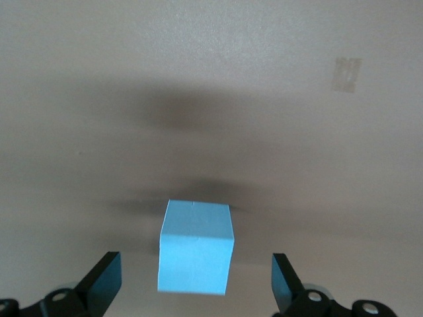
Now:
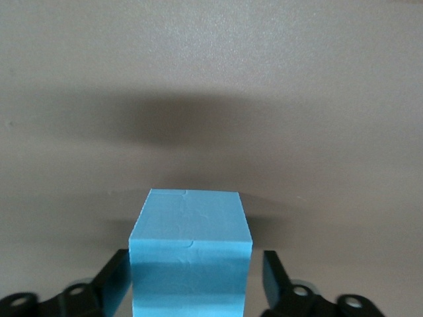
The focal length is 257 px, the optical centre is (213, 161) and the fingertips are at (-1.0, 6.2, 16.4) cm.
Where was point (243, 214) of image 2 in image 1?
[230, 220]
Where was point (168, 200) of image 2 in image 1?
[182, 208]
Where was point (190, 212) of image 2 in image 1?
[196, 218]
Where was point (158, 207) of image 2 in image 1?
[176, 212]
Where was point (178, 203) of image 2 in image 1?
[188, 211]
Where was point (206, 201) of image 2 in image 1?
[207, 210]
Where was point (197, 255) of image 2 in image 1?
[200, 248]
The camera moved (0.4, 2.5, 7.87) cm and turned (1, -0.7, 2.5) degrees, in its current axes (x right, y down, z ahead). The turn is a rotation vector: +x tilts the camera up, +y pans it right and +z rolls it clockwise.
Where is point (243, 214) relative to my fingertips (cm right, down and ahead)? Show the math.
Same point in image 1: (230, 220)
Lens distortion: small
Without the rotation = (230, 220) rotated by (-1, 0.7, -2.5) degrees = (236, 224)
Disparity in y = 224 - 214 = 10 px
Pixels from centre = 224 - 161 = 63 px
Depth = (focal length × move down - pixels from centre × move ahead) / disparity = (257 × 2.5 - 63 × 7.87) / 10 = (642.5 - 495.81) / 10 = 146.69 / 10 = 14.7 cm
Right of the camera = (x - centre x) × depth / focal length = (243 - 213) × 14.7 / 257 = 1.7 cm
Down from the camera = (y - centre y) × depth / focal length = (214 - 161) × 14.7 / 257 = 3.0 cm
From the fingertips = (right, down, depth) - fingertips = (1.7, 3.0, 14.7) - (-1.0, 6.2, 16.4) = (2.7, -3.2, -1.7) cm
Between the fingers? no
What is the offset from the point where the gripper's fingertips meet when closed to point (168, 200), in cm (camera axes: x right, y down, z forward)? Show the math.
Same point in image 1: (182, 208)
Lens distortion: small
Without the rotation = (182, 208) rotated by (-1, 0.7, -2.5) degrees = (187, 214)
Disparity in x = 187 - 168 = 19 px
Pixels from centre = 187 - 213 = -26 px
Depth = (focal length × move right - pixels from centre × move ahead) / disparity = (257 × 0.4 - (-26) × 7.87) / 19 = (102.8 - (-204.62)) / 19 = 307.42 / 19 = 16.2 cm
Right of the camera = (x - centre x) × depth / focal length = (168 - 213) × 16.2 / 257 = -2.8 cm
Down from the camera = (y - centre y) × depth / focal length = (200 - 161) × 16.2 / 257 = 2.5 cm
From the fingertips = (right, down, depth) - fingertips = (-2.8, 2.5, 16.2) - (-1.0, 6.2, 16.4) = (-1.8, -3.7, -0.2) cm
Between the fingers? no
